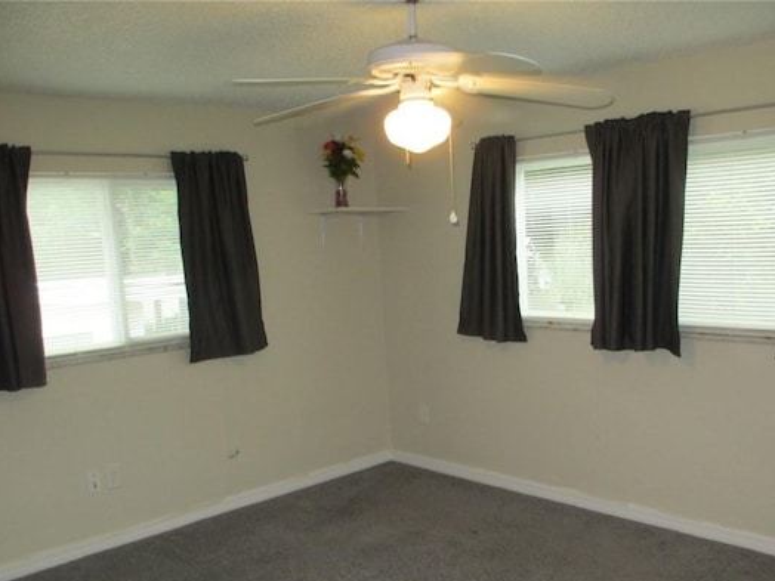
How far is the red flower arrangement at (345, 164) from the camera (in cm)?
459.4
